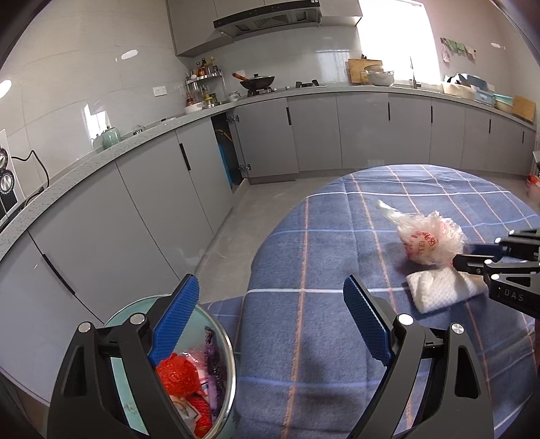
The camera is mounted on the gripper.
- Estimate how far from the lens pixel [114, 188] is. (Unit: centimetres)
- 55.2 centimetres
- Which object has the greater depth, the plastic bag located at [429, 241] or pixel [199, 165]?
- pixel [199, 165]
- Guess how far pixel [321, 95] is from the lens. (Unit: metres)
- 1.344 metres
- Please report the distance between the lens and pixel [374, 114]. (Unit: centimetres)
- 133.5 centimetres
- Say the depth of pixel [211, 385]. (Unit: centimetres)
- 19.0 centimetres
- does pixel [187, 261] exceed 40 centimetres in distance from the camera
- yes
